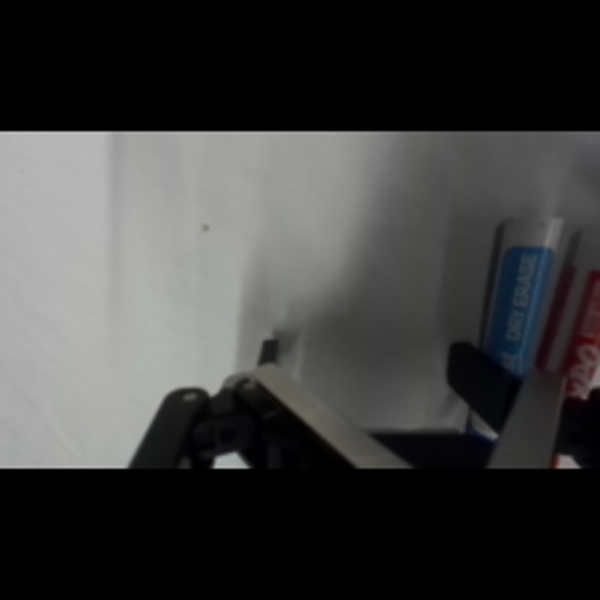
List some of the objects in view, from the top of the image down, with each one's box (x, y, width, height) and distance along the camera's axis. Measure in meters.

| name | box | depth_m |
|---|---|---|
| blue dry erase marker | [471, 220, 91, 217] | 0.125 |
| red dry erase marker | [538, 228, 62, 171] | 0.124 |

